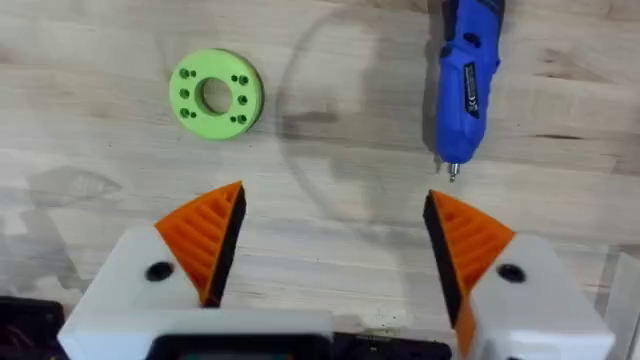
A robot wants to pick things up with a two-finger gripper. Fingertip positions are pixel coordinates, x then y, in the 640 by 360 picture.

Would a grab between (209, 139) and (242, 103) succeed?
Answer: No

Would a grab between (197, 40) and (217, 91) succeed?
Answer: Yes

